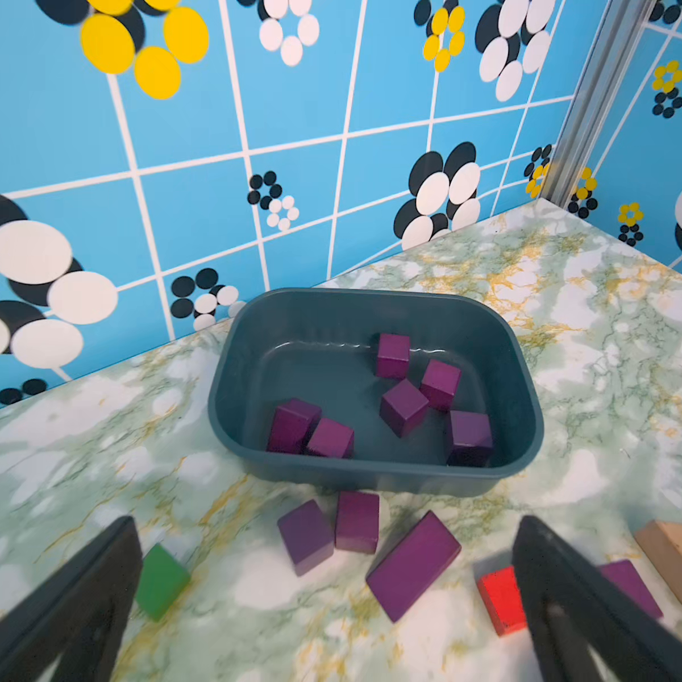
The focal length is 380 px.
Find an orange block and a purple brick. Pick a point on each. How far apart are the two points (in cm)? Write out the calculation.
Orange block: pixel (499, 590), depth: about 24.6 cm
Purple brick: pixel (427, 550), depth: about 26.0 cm
Offset in the image plane: about 4.6 cm
Depth offset = 26.0 - 24.6 = 1.4 cm
Straight-line distance = sqrt(offset in the image plane^2 + depth offset^2) = sqrt(4.6^2 + 1.4^2) = 4.8 cm
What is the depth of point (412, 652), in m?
0.238
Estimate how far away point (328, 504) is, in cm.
29.7
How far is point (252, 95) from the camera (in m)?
0.327
